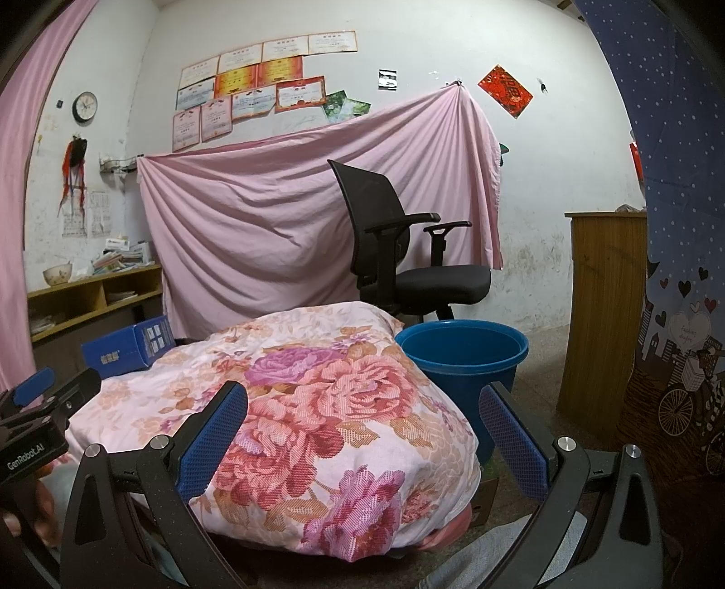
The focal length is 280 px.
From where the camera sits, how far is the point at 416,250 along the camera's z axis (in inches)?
52.67

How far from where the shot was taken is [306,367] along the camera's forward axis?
0.348 m

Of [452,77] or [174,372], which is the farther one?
[452,77]

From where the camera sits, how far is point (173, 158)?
1114 mm

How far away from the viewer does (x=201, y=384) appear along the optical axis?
32.5 centimetres

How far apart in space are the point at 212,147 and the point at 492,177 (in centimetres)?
147.3

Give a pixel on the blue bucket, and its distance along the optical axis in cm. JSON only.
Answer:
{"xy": [462, 358], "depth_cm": 62.0}

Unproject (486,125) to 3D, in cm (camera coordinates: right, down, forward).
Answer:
(65.8, -91.4, 111.5)

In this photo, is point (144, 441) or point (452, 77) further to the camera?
point (452, 77)

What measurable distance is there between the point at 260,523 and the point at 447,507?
172mm

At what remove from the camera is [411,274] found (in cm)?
104.0

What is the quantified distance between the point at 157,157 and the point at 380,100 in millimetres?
1278

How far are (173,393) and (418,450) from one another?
321 mm

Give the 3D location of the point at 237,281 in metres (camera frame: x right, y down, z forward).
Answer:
(-0.596, -0.106, 1.267)

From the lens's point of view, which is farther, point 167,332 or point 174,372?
point 167,332

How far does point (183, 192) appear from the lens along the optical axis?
3.804ft

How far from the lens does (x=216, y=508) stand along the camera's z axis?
153 millimetres

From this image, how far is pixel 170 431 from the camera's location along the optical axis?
0.219 metres
